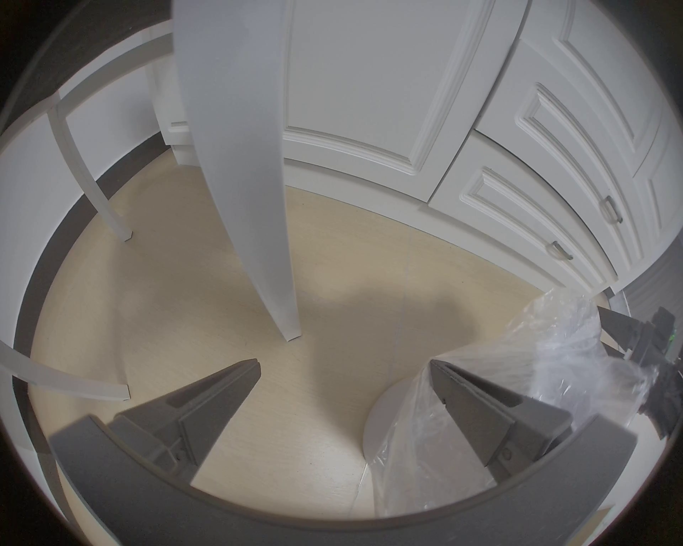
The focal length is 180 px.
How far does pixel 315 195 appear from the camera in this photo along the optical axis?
448mm

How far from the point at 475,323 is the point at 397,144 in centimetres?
39.6

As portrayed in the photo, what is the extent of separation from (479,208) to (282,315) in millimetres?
428

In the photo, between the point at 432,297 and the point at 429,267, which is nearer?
the point at 432,297

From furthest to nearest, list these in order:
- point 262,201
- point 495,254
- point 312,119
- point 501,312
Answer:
point 495,254
point 501,312
point 312,119
point 262,201

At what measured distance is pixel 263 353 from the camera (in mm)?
251

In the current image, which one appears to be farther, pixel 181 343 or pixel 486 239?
pixel 486 239

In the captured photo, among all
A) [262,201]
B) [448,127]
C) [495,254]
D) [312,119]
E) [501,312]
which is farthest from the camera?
[495,254]

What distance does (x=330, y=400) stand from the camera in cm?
23.5

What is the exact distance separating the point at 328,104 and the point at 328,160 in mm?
115

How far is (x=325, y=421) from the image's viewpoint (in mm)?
218

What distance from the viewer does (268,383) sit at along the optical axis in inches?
9.11

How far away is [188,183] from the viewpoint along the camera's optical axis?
0.411 m

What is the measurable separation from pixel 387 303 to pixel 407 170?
26.2 centimetres

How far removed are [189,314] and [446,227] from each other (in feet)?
1.860

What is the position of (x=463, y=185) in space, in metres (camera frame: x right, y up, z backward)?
(0.243, 0.175, -0.301)

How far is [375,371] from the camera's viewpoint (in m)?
0.267

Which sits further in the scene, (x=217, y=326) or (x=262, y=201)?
(x=217, y=326)

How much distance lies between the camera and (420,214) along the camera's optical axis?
0.407 m

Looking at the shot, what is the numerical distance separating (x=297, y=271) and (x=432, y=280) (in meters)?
0.282

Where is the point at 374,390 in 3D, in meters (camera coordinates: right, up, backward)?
(0.051, -0.179, -0.251)

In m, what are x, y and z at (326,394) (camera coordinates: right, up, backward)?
(-0.020, -0.175, -0.238)

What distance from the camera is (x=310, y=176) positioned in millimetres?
411
